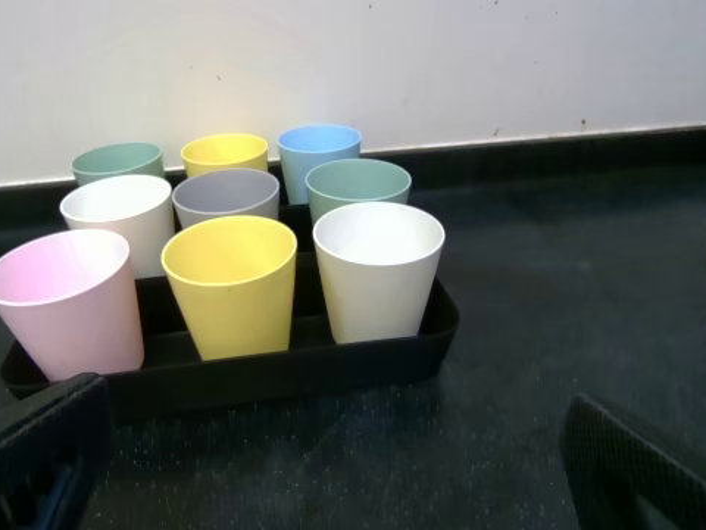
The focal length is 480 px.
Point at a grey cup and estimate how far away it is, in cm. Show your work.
Position in the image: (228, 192)
Opposite edges: (174, 201), (278, 191)
Size in pixels = √((278 - 174)² + (201 - 191)²) = 104 px
Actual size ≈ 7.6 cm
Depth = focal length × actual size / size in pixels = 480 × 7.6 / 104 = 35.1 cm
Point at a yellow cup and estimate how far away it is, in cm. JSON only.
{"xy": [228, 256], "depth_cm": 30.2}
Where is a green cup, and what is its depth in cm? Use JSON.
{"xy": [349, 181], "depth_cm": 37.3}
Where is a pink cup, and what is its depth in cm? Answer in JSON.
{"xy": [55, 326], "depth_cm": 23.7}
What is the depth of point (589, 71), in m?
0.49
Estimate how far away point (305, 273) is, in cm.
32.7
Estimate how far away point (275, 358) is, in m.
0.26
